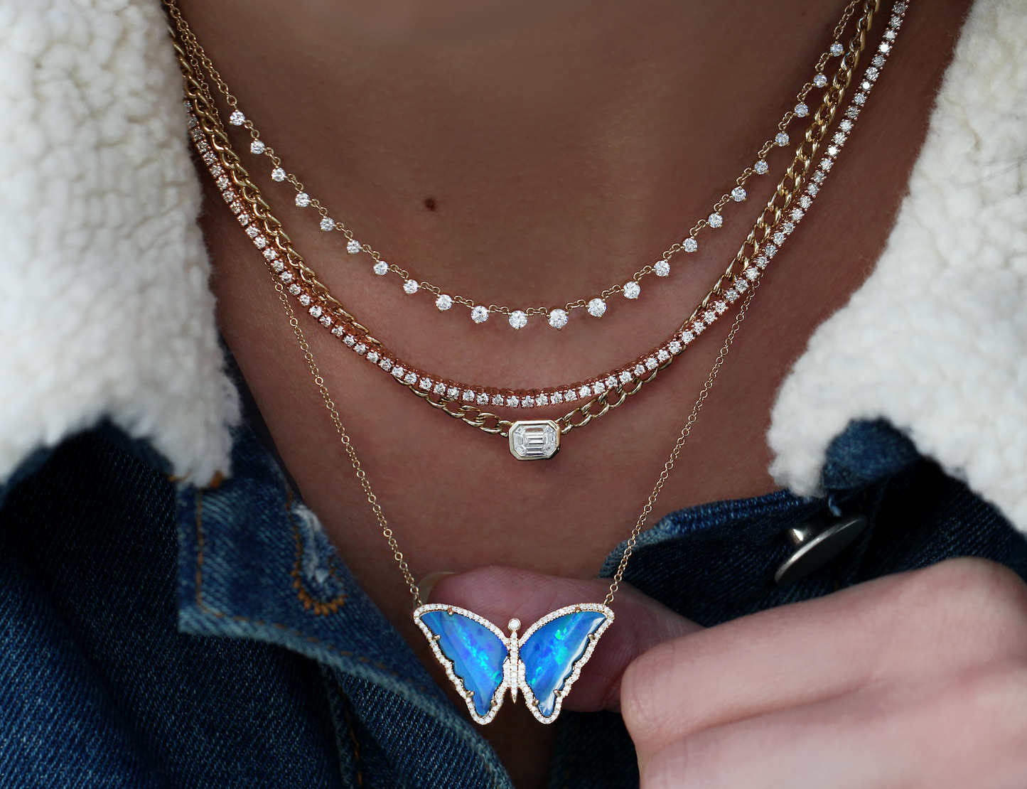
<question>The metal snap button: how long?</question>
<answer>1.7 cm</answer>
